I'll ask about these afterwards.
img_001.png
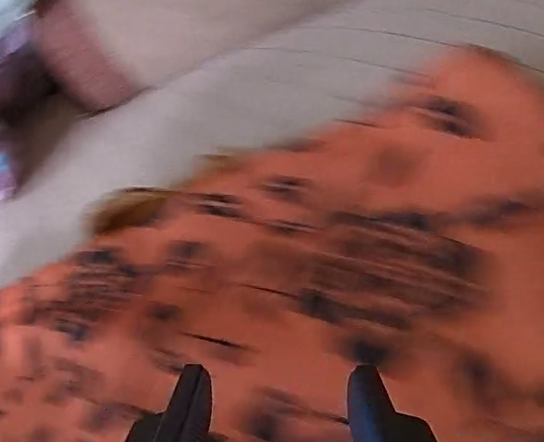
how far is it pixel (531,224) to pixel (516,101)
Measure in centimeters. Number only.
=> 6.3
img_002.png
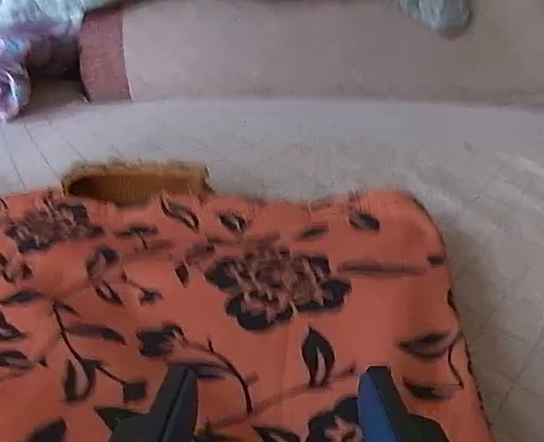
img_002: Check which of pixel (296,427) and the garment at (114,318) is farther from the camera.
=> garment at (114,318)
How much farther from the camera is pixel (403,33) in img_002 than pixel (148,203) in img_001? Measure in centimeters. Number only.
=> 23.2
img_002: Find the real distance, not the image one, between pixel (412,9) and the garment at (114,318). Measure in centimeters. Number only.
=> 48.9
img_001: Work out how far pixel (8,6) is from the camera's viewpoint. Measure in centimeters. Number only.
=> 37.7
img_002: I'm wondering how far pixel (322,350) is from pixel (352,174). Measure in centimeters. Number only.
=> 21.3
